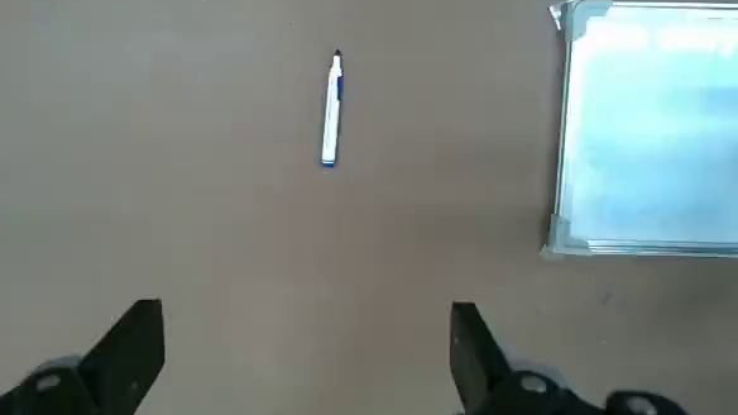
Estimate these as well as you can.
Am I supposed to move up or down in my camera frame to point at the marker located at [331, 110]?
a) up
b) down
a) up
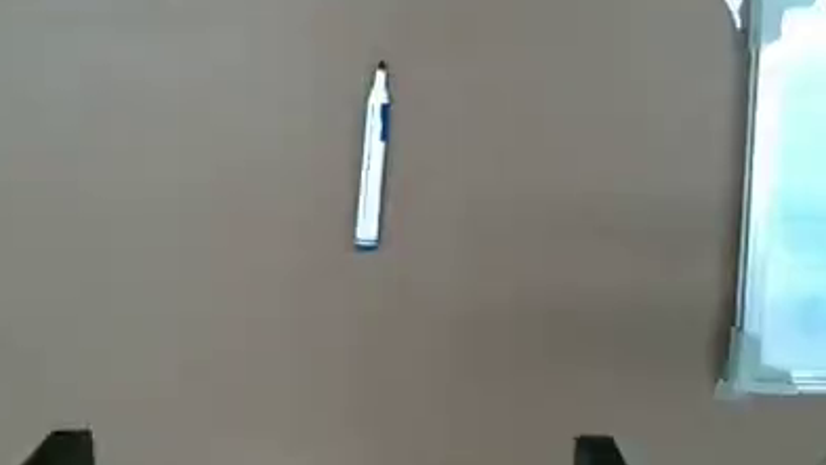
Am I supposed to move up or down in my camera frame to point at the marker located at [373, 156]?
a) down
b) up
b) up
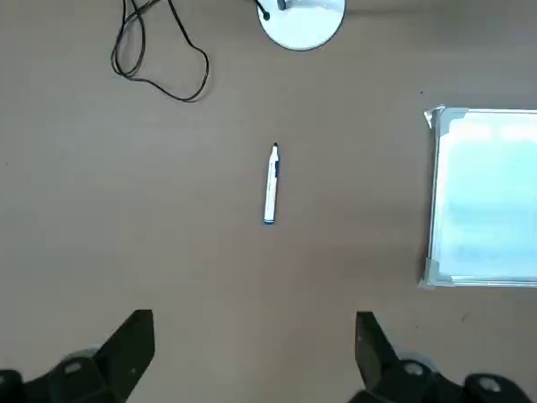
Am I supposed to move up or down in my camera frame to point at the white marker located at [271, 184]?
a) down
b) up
b) up
